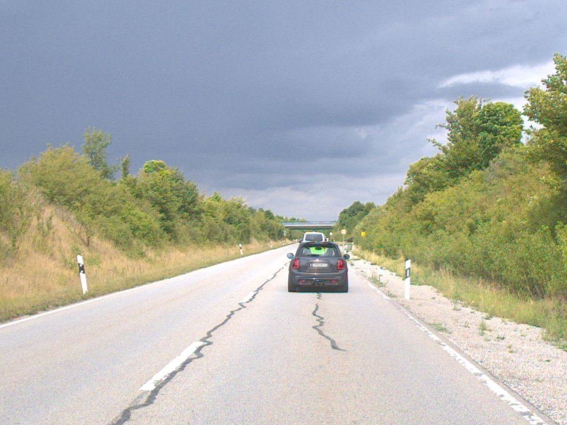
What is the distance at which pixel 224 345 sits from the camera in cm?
1251

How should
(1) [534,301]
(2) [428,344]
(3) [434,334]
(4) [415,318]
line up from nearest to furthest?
(2) [428,344]
(3) [434,334]
(4) [415,318]
(1) [534,301]

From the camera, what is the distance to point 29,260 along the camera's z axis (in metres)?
31.0

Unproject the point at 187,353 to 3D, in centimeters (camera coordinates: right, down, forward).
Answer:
(-128, 180, 1164)

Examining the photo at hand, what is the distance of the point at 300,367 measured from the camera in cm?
1028

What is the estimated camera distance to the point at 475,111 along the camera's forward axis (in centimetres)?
5809

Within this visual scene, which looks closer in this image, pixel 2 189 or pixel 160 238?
pixel 2 189

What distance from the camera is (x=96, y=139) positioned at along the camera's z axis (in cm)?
5281

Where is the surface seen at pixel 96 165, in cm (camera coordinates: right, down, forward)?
(-1128, -266, 5316)

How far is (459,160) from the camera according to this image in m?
57.8

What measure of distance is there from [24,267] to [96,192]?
1981 cm

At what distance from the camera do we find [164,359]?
11064mm

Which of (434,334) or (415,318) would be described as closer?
(434,334)

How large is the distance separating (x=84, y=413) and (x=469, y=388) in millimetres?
3844

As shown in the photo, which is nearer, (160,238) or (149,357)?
(149,357)

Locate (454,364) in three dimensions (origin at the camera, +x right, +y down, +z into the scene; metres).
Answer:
(2.10, 1.78, 10.46)

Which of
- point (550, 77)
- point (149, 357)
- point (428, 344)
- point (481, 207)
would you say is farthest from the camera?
point (481, 207)

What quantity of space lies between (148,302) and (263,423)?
43.9ft

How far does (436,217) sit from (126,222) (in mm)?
19219

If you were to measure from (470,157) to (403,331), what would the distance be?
147ft

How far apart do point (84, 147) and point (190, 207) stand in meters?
27.3

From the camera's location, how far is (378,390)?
871 cm

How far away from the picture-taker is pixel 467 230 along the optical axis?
35768mm
